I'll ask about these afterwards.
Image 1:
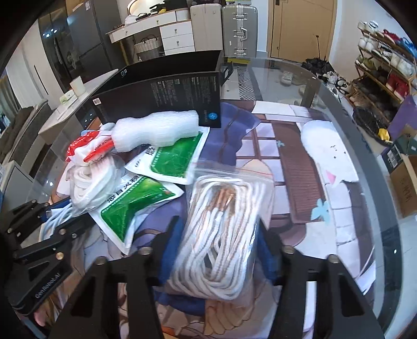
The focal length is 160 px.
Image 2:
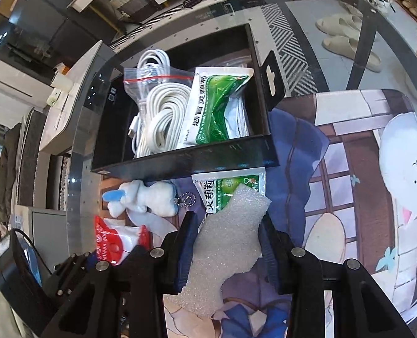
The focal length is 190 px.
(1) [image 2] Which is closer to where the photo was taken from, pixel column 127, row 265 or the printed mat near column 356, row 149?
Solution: Should be pixel column 127, row 265.
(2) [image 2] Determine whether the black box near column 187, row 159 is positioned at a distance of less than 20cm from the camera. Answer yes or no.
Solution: yes
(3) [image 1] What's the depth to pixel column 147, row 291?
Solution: Close to 5.0cm.
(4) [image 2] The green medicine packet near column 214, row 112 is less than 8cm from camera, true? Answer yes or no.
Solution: no
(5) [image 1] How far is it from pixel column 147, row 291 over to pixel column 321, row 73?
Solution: I'd say 221.5cm.
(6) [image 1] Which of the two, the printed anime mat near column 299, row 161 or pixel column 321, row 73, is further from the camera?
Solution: That's pixel column 321, row 73.
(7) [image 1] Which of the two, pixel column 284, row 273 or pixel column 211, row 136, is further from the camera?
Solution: Pixel column 211, row 136 sits farther back.
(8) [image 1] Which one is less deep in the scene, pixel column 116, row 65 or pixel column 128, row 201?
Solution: Pixel column 128, row 201 is in front.
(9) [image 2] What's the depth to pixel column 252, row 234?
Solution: The camera is 10.0cm from pixel column 252, row 234.
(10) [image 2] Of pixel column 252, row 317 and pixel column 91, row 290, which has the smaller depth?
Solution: pixel column 91, row 290
